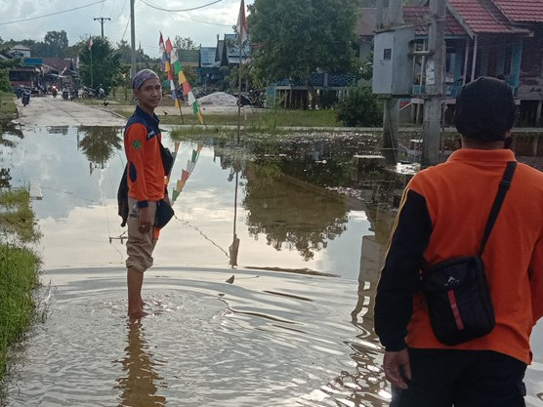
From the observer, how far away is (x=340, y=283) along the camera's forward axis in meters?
6.53

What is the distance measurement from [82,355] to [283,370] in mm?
1295

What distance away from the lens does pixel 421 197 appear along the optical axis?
8.08 ft

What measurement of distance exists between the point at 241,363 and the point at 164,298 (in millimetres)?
1513

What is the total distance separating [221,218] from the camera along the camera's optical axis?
9.43 meters

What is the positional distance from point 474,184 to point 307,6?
32408mm

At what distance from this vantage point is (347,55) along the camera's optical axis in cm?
3466

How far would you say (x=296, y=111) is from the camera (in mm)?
34827

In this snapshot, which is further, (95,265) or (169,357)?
(95,265)

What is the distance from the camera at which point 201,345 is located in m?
4.87

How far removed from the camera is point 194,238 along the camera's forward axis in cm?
819

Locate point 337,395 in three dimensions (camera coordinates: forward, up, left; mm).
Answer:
(4148, -1094, -370)

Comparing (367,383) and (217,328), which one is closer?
(367,383)

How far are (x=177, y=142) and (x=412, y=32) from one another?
8.53m

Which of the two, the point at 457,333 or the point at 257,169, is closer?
the point at 457,333

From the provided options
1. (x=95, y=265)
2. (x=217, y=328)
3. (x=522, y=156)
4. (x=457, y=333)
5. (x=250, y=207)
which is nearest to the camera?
(x=457, y=333)

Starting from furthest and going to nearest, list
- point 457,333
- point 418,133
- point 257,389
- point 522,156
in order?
point 418,133 > point 522,156 > point 257,389 > point 457,333

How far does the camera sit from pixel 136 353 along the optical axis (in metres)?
4.65

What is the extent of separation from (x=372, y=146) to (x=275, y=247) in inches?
458

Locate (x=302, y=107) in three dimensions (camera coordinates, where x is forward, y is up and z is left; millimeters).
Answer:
(38998, 5118, -1602)

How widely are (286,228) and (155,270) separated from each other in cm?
250

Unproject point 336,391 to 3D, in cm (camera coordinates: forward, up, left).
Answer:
(420, -109, -37)

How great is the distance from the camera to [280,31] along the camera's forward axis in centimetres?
3381
